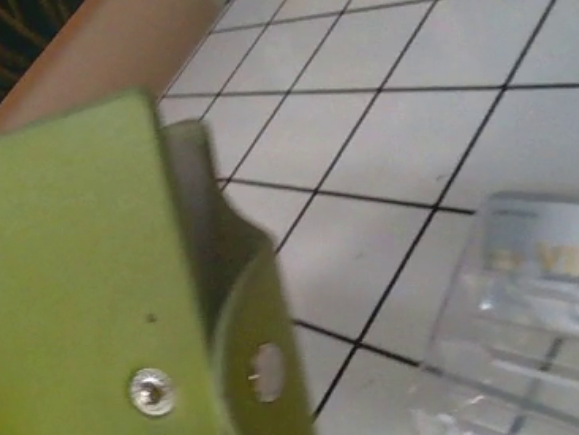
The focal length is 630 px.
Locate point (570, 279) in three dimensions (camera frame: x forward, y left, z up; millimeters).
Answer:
(274, -115, -26)

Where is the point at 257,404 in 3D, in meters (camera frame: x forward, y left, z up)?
(0.110, 0.006, -0.033)

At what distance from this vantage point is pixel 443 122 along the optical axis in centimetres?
44.8

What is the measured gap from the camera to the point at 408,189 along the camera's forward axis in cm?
42.6

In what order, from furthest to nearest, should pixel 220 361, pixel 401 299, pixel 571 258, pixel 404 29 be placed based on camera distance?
pixel 404 29 > pixel 401 299 > pixel 571 258 > pixel 220 361

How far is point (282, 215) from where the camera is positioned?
0.475 meters

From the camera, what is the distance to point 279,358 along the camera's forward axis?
0.119 metres

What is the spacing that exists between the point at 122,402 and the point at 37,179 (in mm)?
45

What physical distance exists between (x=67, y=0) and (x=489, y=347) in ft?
2.030

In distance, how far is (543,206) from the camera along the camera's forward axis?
0.279 meters

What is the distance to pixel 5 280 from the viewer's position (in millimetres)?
119

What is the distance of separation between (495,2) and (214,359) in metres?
0.466

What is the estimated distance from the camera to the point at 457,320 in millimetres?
333

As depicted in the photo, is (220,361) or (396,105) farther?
(396,105)

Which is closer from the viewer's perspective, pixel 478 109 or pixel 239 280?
pixel 239 280

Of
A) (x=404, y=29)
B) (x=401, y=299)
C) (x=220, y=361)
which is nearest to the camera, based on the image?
(x=220, y=361)

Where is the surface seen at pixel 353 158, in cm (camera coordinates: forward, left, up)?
(47.4, -4.5, 4.2)

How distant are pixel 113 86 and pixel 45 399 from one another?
0.695 m

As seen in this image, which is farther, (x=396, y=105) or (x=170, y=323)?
(x=396, y=105)

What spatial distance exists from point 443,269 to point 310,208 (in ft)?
0.407

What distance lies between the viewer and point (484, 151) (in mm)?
414

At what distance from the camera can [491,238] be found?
296 millimetres

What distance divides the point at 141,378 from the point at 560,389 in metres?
0.241
